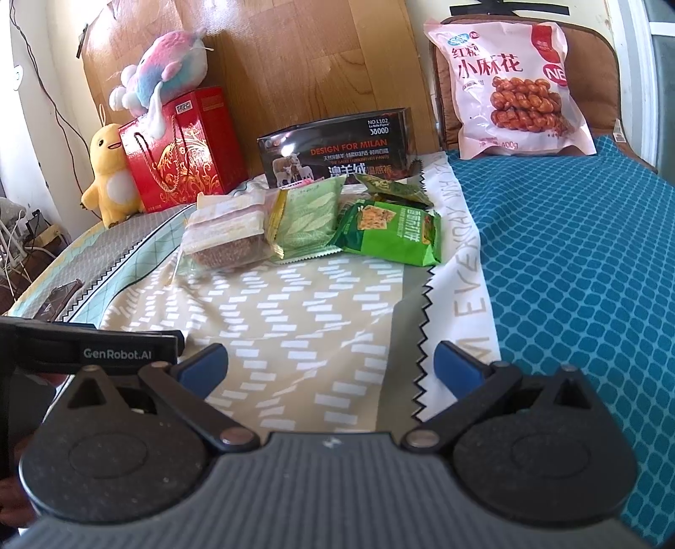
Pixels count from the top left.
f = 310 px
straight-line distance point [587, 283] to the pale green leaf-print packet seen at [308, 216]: 21.2 cm
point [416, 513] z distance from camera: 3.7 cm
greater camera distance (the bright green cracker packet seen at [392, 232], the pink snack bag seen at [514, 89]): the pink snack bag
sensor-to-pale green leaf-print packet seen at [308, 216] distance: 25.2 cm
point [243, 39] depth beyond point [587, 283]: 29.0 cm
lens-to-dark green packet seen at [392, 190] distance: 26.9 cm
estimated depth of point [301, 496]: 4.1 cm
